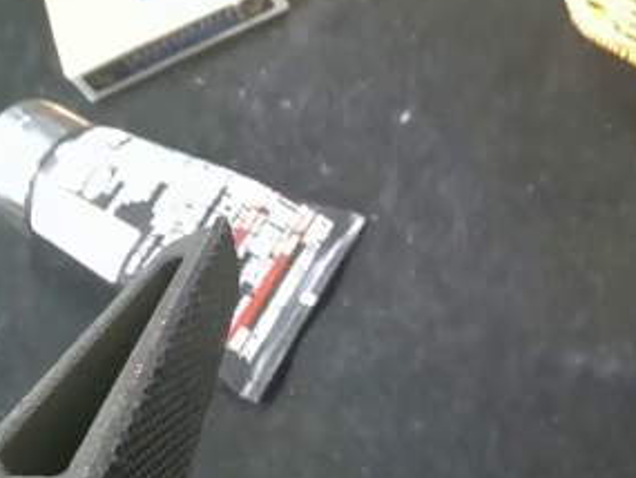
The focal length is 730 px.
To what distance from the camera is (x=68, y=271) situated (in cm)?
30.4

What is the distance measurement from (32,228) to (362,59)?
142 mm

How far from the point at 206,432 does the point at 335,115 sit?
132 mm

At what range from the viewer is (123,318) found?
102 millimetres

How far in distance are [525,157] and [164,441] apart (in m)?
0.20

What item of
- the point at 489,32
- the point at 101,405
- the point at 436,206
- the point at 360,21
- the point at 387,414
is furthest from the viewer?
the point at 360,21

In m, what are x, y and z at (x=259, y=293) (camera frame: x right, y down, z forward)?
(-0.019, 0.020, 0.263)

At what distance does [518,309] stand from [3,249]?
8.31 inches

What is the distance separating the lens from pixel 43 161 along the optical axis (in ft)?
0.90

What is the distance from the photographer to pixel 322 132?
11.72 inches

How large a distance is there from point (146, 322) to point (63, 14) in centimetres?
28.2

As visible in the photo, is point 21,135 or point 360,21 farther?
point 360,21

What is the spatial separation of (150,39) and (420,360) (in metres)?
0.18

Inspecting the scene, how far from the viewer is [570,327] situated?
0.751 feet

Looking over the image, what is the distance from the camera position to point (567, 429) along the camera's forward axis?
214 millimetres

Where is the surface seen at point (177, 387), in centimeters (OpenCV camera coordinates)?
(-1.8, 2.0, 10.0)

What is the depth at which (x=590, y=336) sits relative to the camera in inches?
8.86

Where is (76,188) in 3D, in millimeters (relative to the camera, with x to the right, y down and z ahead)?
(-81, -17, 270)

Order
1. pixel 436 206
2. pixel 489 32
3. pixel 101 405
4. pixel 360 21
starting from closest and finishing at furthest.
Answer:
pixel 101 405, pixel 436 206, pixel 489 32, pixel 360 21

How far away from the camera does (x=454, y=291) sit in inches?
9.78

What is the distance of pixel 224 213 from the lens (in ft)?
0.89

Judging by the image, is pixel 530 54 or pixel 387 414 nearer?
pixel 387 414

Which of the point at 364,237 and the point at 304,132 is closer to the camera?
the point at 364,237
